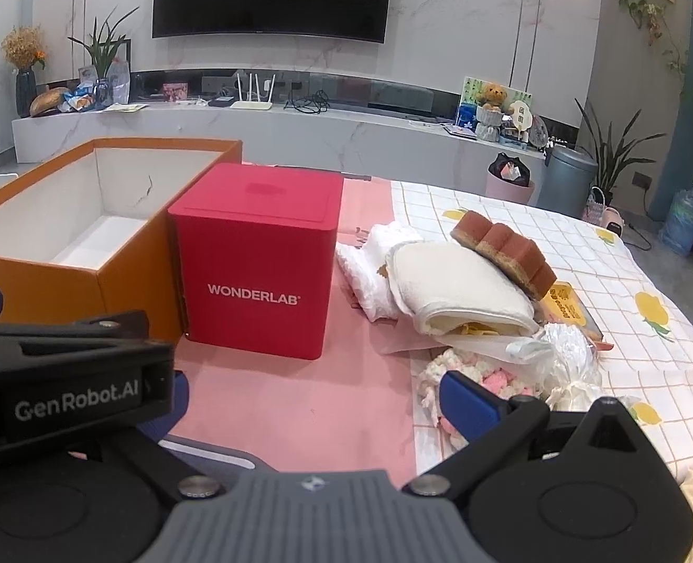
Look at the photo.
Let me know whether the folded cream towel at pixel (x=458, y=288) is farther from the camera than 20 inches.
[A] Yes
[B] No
B

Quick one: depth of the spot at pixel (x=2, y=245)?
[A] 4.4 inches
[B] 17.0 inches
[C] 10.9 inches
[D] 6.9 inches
C

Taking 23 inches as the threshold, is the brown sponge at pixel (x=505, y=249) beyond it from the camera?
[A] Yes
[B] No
B

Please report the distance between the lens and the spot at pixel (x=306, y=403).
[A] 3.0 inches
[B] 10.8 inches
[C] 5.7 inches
B

